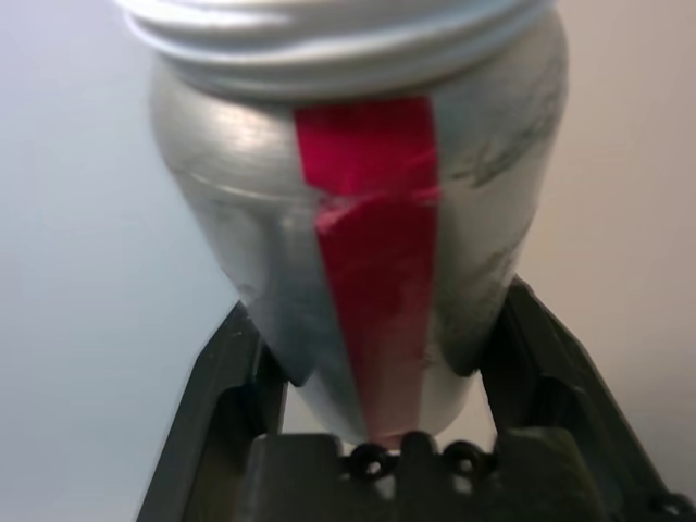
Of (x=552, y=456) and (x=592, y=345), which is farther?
(x=592, y=345)

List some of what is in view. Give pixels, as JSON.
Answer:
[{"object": "red label strip", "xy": [374, 219]}, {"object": "ridged ring", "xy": [336, 49]}]

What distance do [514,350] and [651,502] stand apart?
0.032m

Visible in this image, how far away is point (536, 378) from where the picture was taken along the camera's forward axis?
0.267 feet

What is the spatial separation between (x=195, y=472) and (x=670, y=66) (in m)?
0.231

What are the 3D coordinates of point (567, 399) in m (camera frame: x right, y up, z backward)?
(0.040, -0.025, -0.080)

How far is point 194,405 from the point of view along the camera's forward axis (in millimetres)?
75

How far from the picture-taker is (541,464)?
0.198 ft

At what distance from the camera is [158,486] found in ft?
0.211

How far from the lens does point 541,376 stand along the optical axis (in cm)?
8.1

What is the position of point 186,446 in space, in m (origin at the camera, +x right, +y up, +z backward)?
(-0.026, -0.029, -0.069)

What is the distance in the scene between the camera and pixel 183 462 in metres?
0.067

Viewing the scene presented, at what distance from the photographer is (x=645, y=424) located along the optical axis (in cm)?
21.8

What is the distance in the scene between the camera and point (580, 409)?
2.99 inches

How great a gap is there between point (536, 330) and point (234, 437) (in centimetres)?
6.4

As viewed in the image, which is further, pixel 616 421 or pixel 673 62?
pixel 673 62

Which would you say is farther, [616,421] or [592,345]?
[592,345]

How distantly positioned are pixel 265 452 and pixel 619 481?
0.054 metres
